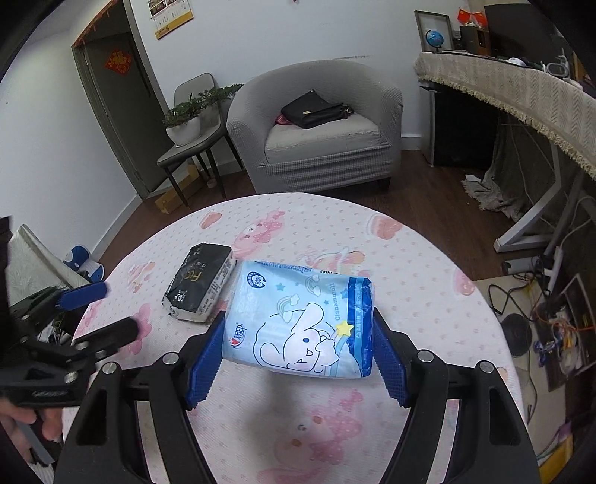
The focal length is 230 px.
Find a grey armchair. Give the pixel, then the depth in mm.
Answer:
(317, 126), 899 mm

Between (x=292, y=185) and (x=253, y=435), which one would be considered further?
(x=292, y=185)

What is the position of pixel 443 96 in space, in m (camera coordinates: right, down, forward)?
(0.756, -0.803, 0.796)

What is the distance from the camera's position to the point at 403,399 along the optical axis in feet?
0.201

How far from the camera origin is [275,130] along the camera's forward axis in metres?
1.001

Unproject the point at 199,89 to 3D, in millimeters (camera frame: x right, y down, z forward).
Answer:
(-627, -1034, 1089)

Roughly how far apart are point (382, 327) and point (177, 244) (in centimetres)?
25.8

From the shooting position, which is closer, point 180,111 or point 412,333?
point 412,333

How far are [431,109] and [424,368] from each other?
132.9 centimetres

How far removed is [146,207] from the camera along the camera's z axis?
1.805m

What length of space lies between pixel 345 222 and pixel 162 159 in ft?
4.372

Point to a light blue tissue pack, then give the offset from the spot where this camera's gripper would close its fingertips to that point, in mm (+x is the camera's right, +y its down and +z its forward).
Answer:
[301, 322], offset (1, -3, -25)

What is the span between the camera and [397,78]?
98.7 centimetres

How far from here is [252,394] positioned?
0.127 m

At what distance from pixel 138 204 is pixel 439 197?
2553mm

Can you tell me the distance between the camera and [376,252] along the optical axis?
0.599 feet

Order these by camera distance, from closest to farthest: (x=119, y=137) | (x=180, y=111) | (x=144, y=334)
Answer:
1. (x=144, y=334)
2. (x=180, y=111)
3. (x=119, y=137)

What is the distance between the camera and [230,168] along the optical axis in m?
1.631

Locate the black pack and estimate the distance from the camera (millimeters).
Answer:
(199, 282), 177 millimeters

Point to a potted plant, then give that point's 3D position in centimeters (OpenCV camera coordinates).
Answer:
[186,122], at (-62.7, -73.0, 103.7)

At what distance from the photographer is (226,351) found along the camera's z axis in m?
0.097
